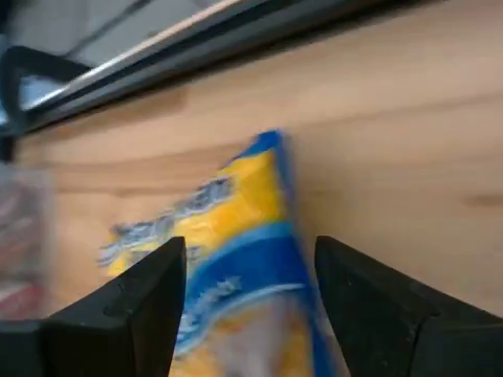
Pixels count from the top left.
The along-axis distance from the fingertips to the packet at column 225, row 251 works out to 0.7 cm.
